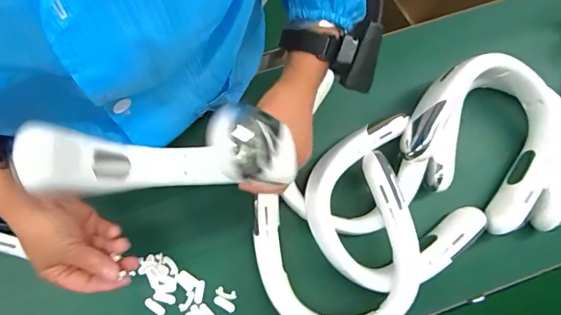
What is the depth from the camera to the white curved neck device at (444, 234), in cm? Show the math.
Opposite edges: (336, 143), (440, 272)
Physical size parallel to the image plane ≈ 20.8 cm
Size in pixels = sqrt((440 - 336)^2 + (272 - 143)^2) = 166 px
Focal length ≈ 420 px
Distance = focal length * physical size / size in pixels = 420 * 20.8 / 166 = 52.6 cm
